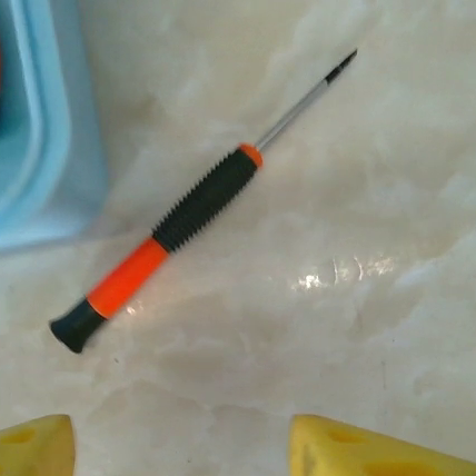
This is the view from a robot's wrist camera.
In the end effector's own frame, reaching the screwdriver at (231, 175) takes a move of 2 centimeters right, 4 centimeters up and 8 centimeters forward.
